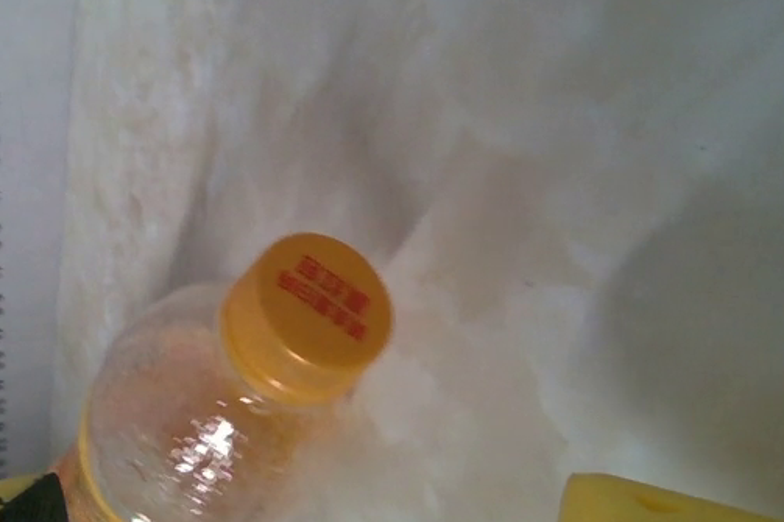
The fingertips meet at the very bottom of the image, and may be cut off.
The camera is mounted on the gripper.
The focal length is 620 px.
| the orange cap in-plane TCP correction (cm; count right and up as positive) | -0.1, 1.8 |
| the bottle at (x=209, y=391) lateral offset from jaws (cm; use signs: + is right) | -2.2 |
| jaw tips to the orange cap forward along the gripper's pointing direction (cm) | 2.6 |
